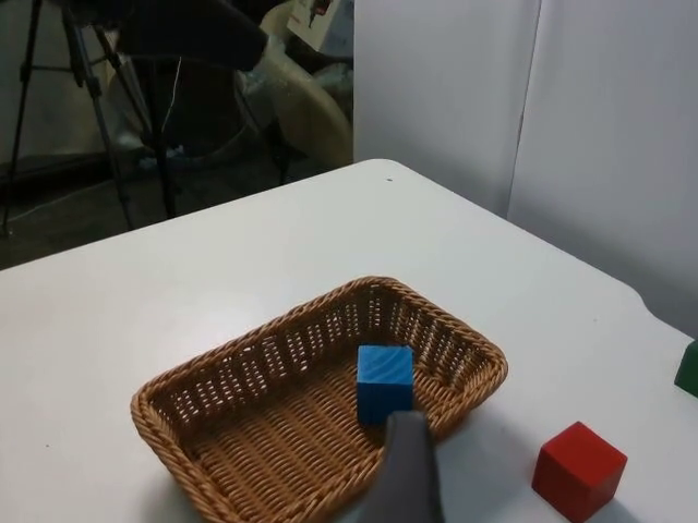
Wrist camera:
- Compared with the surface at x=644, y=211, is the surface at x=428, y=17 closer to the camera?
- No
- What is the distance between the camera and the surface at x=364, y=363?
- 601 mm
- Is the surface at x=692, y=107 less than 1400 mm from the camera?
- Yes
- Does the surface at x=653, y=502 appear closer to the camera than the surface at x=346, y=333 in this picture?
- Yes
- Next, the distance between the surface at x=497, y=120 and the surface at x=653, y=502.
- 591 mm
